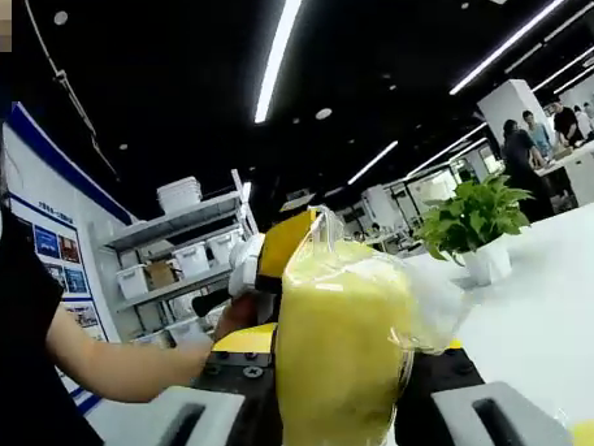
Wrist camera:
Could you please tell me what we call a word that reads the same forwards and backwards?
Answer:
A palindrome
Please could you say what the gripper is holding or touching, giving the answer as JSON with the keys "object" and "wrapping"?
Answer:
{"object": "soft-looking yellow item", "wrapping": "clear plastic"}
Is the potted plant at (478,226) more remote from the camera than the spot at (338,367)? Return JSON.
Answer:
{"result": true}
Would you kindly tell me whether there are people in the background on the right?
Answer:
Yes, there are people in the background on the right.
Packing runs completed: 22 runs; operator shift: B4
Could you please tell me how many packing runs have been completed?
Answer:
22 packing runs have been completed.
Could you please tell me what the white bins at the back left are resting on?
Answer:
Metal shelves
